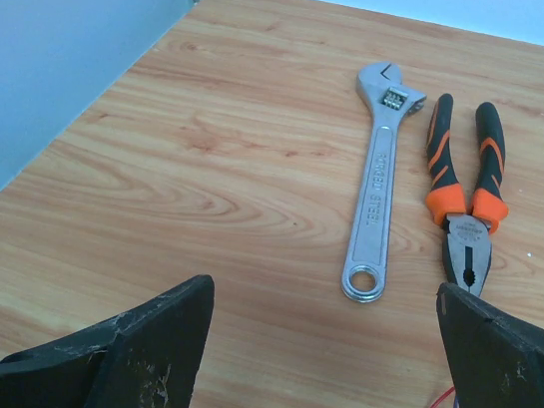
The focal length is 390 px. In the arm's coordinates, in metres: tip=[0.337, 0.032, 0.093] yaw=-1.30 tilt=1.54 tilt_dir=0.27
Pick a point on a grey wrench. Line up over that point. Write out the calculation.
Grey wrench: pixel (389, 99)
Going straight down, the gripper lands at: (317, 364)
Gap right in the picture ≈ 0.053 m
Gap up in the picture ≈ 0.229 m
Picture right, in the arm's axes = (cos(yaw), sin(yaw)) = (cos(-1.30), sin(-1.30)) = (0.267, -0.964)
Picture up, in the arm's axes = (-sin(yaw), cos(yaw)) = (0.964, 0.267)
Move = gap right · picture right + gap up · picture up = 0.053 · (0.267, -0.964) + 0.229 · (0.964, 0.267) = (0.235, 0.010) m
New position = tip + move = (0.337, 0.032) + (0.235, 0.010) = (0.572, 0.042) m
Distance to move = √(0.235² + 0.010²) = 0.235 m
Lined up before the move (within 0.02 m)? 0.235 ≥ 0.02, so no
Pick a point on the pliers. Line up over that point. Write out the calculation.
Pliers: pixel (466, 241)
Going straight down, the gripper lands at: (317, 364)
Gap right in the picture ≈ 0.091 m
Gap up in the picture ≈ 0.077 m
Picture right, in the arm's axes = (cos(yaw), sin(yaw)) = (cos(-1.30), sin(-1.30)) = (0.267, -0.964)
Picture up, in the arm's axes = (-sin(yaw), cos(yaw)) = (0.964, 0.267)
Move = gap right · picture right + gap up · picture up = 0.091 · (0.267, -0.964) + 0.077 · (0.964, 0.267) = (0.099, -0.067) m
New position = tip + move = (0.337, 0.032) + (0.099, -0.067) = (0.436, -0.035) m
Distance to move = √(0.099² + (-0.067)²) = 0.120 m
Lined up before the move (within 0.02 m)? 0.120 ≥ 0.02, so no
